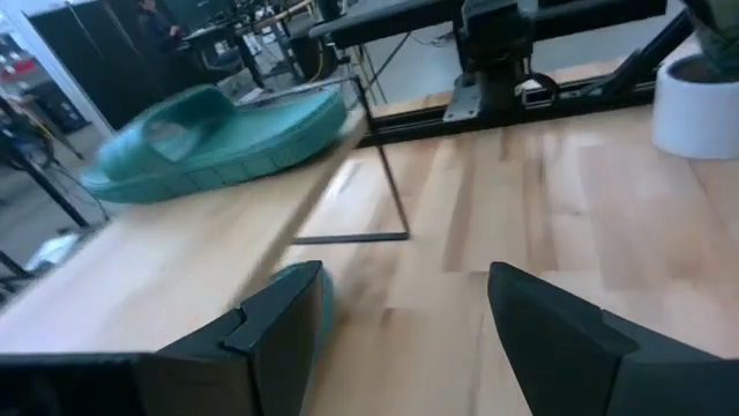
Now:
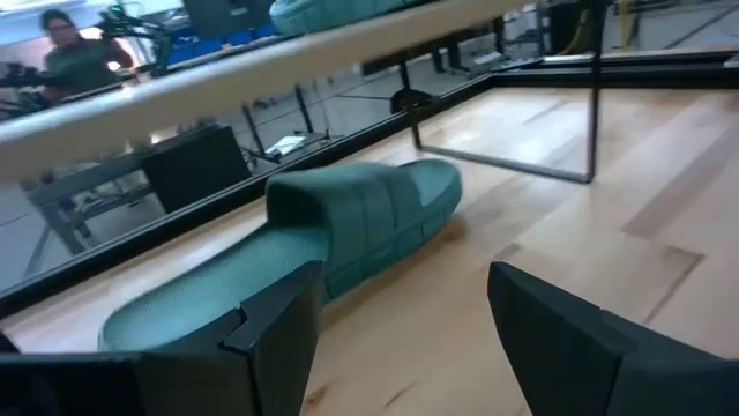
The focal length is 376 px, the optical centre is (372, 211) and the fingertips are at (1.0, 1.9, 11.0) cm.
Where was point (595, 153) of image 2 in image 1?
[401, 208]
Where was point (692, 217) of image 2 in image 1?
[472, 245]
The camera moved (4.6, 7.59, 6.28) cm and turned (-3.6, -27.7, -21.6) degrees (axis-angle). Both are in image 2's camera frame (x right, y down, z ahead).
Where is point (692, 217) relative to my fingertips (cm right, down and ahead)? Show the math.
In image 1: (472, 245)
Lens distortion: small
Corrected for the turn = (472, 245) rotated by (3.6, 27.7, 21.6) degrees = (686, 313)
Disparity in y = 313 - 217 = 96 px
Pixels from centre = 313 - 211 = 102 px
Depth = (focal length * move down - pixels from centre * move ahead) / disparity = (376 * 7.59 - 102 * 6.28) / 96 = (2853.84 - 640.56) / 96 = 2213.28 / 96 = 23.1 cm
Right of the camera ≈ 19.9 cm
Down from the camera ≈ 0.4 cm
Offset = (right, down, depth) - fingertips = (19.9, 0.4, 23.1) - (1.0, 1.9, 11.0) = (18.9, -1.5, 12.1) cm
Between the fingers? no
